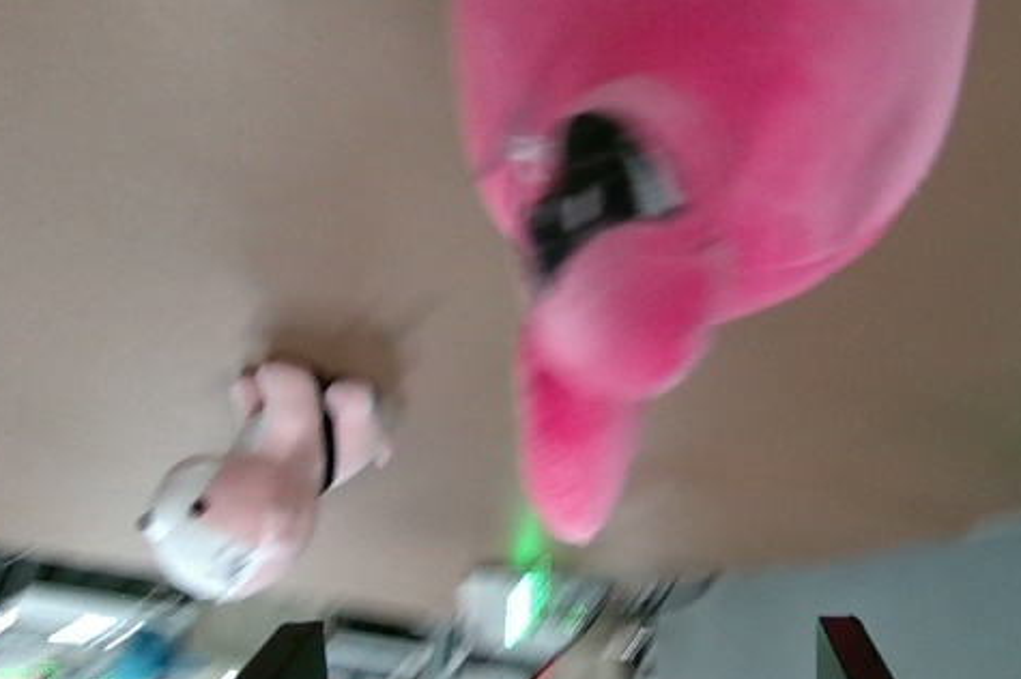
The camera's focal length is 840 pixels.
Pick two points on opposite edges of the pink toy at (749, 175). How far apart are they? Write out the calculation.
Actual size ~ 11.0 cm
Edges: (476, 175), (923, 175)
Size in pixels = 923 - 476 = 447 px
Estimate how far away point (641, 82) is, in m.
0.165
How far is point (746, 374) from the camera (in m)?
0.595
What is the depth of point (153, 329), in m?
0.618
